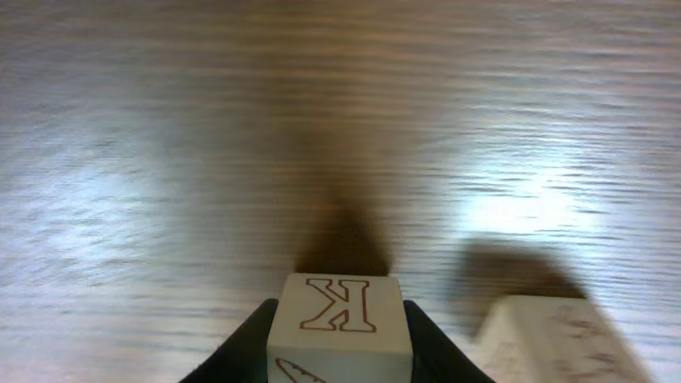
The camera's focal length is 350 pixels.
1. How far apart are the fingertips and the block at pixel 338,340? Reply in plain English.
Estimated at 0.023 meters.
